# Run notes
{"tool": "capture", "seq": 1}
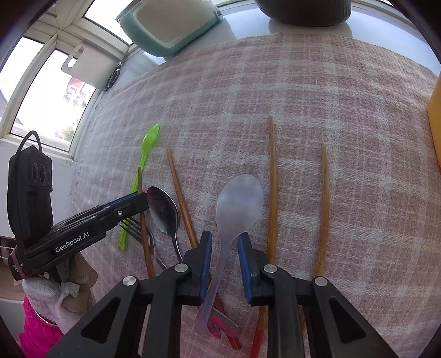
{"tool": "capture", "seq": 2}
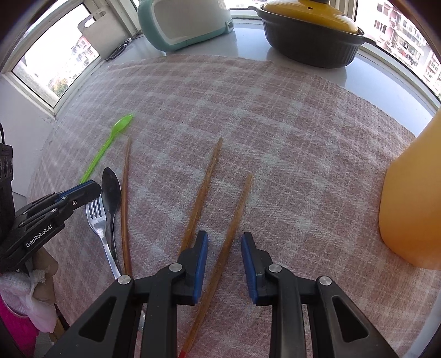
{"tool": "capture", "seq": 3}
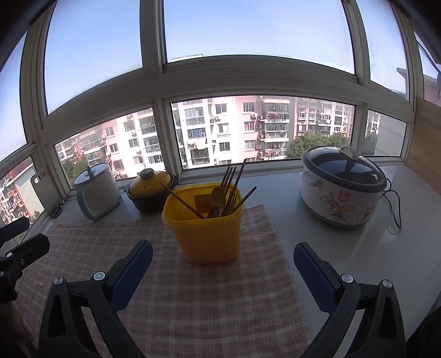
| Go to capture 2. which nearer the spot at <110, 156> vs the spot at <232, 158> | the spot at <232, 158> |
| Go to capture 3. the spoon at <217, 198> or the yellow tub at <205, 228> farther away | the spoon |
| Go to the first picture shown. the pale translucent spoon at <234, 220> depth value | 0.132m |
